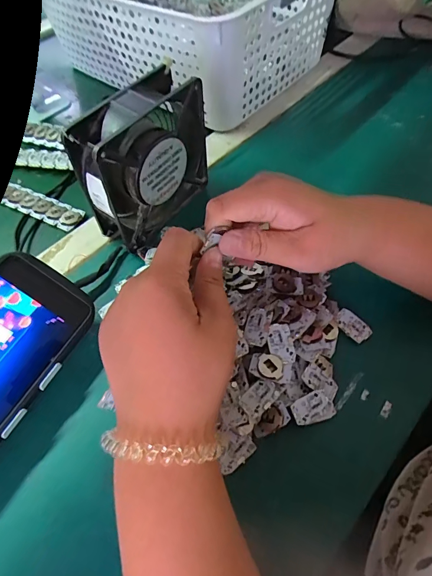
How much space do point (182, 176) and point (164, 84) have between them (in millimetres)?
78

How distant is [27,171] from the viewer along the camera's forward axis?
17.34 inches

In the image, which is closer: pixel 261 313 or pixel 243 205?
pixel 243 205

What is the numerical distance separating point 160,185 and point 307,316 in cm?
17.4

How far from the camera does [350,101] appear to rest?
49.8cm

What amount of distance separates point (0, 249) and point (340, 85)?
0.478m

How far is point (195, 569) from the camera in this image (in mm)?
163

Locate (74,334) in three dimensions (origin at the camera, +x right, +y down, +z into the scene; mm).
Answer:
(-109, 36, 289)

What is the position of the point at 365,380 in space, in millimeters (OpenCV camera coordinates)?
(116, 72, 290)

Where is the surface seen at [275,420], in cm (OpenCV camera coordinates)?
(4.2, 9.4, 26.4)

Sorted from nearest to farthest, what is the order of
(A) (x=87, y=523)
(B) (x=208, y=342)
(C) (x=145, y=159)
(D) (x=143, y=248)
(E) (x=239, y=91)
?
(B) (x=208, y=342), (A) (x=87, y=523), (C) (x=145, y=159), (D) (x=143, y=248), (E) (x=239, y=91)

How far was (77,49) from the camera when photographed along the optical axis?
1.713 feet

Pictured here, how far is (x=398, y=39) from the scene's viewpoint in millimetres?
565

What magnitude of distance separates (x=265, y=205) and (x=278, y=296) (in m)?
0.094

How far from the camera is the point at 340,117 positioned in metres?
0.488

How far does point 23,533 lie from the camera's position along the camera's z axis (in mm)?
247

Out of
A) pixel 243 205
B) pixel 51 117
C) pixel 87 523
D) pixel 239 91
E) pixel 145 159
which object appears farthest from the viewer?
pixel 51 117

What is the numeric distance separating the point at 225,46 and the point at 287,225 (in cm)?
24.2

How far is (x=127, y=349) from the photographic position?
0.204 meters

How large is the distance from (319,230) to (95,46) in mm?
435

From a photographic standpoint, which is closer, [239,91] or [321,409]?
[321,409]

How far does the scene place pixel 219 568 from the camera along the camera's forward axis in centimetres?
16.6
